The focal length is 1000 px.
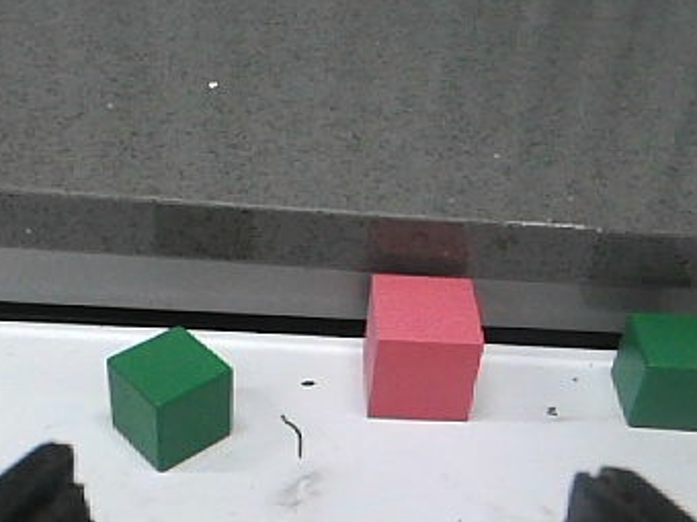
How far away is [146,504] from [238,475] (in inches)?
1.98

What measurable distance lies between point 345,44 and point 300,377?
29.4 cm

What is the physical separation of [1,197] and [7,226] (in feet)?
0.07

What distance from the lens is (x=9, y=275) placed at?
606 mm

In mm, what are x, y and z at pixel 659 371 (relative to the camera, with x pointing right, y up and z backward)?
(174, -62, -563)

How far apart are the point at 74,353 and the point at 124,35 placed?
0.27m

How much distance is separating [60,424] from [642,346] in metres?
0.33

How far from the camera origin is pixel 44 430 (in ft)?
1.79

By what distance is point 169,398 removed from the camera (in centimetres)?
50.6

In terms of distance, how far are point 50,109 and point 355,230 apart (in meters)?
0.22

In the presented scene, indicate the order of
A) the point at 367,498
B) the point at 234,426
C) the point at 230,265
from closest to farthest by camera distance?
the point at 367,498
the point at 234,426
the point at 230,265

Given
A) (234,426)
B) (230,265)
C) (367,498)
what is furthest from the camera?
(230,265)

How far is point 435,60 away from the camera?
762mm

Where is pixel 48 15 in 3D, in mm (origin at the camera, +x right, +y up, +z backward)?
(-226, 185, -768)

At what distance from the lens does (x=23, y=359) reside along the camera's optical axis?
1.943 ft

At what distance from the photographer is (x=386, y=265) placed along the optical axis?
0.60 m

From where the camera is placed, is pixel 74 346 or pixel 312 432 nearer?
pixel 312 432

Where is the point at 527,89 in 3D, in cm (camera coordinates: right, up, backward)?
(13.0, 12.5, -73.5)

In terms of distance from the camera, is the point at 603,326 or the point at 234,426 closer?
the point at 234,426

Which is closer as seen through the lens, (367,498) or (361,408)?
(367,498)

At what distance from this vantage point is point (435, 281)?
0.59m

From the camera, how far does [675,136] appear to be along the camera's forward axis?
691 mm

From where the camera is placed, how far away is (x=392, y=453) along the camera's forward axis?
0.55 metres
